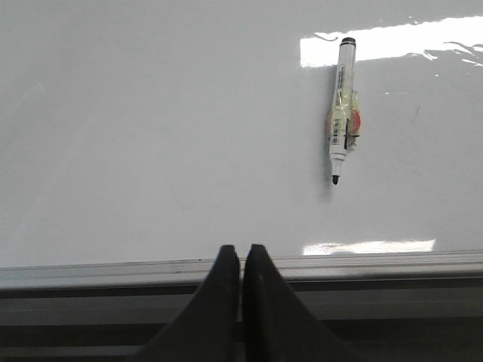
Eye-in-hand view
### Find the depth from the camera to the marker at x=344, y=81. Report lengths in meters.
0.340 m

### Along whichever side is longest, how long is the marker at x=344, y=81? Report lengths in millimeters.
136 mm

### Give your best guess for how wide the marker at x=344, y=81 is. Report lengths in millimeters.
16 mm

